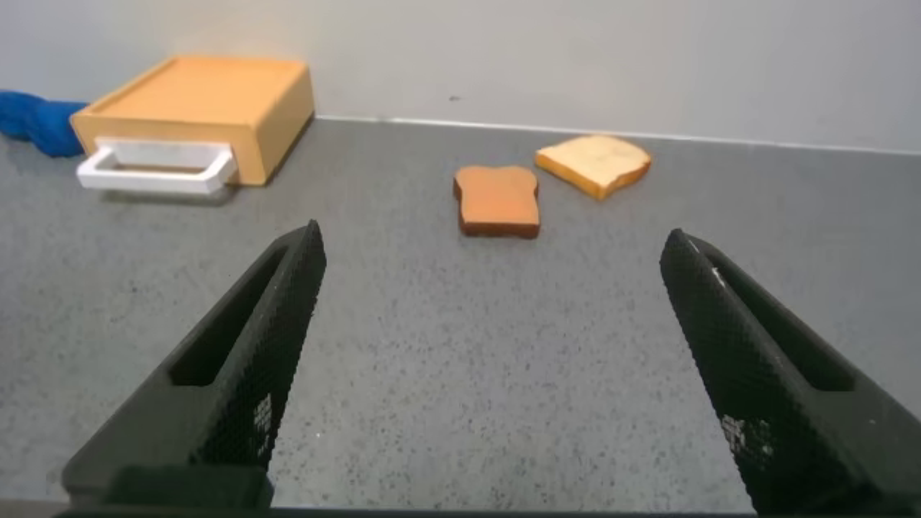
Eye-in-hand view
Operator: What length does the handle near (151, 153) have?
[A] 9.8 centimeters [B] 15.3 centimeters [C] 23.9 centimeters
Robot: B
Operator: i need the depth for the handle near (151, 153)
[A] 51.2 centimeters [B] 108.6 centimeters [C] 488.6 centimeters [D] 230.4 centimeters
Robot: A
